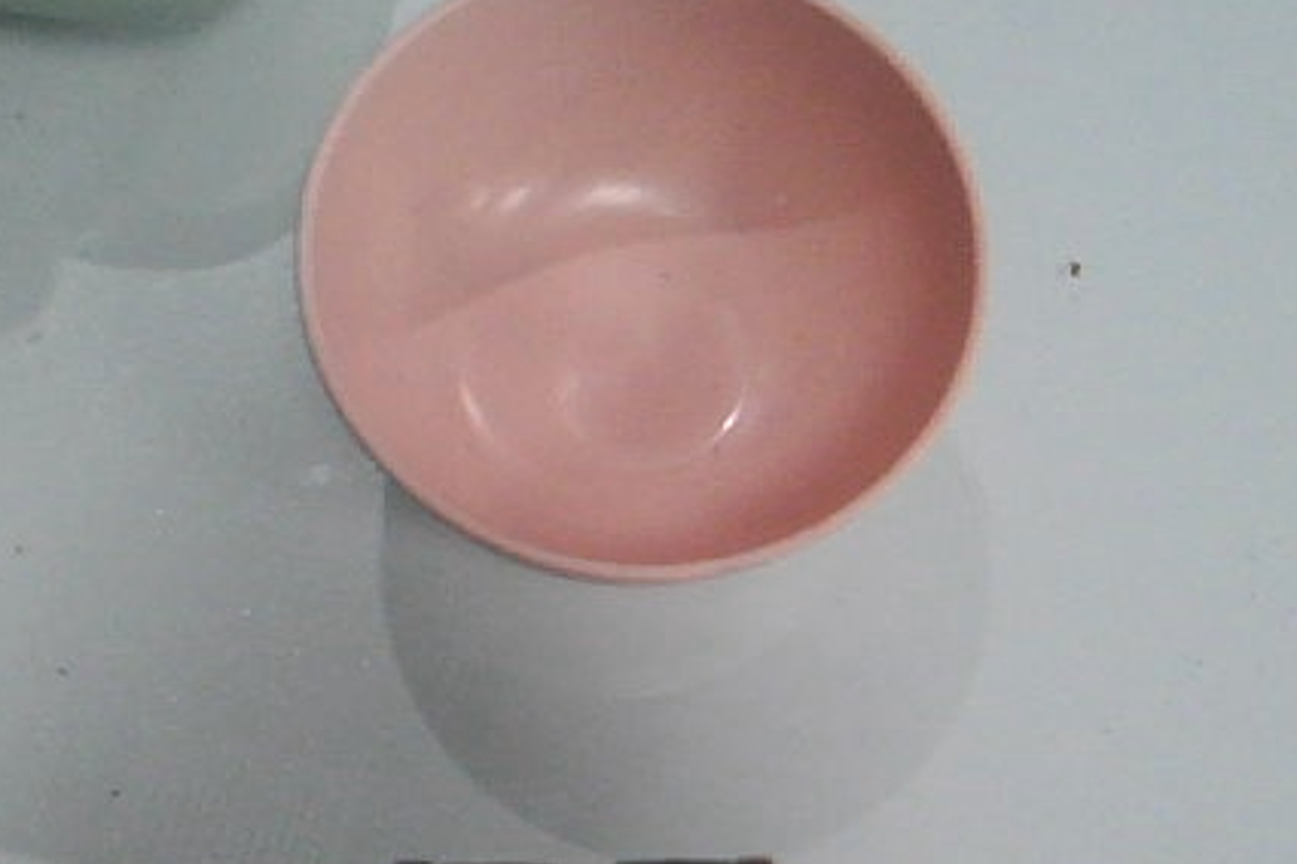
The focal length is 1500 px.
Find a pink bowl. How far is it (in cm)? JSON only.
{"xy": [645, 233], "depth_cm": 34.7}
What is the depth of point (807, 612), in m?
0.34
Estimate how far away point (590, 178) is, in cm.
34.5
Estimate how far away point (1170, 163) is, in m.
0.36
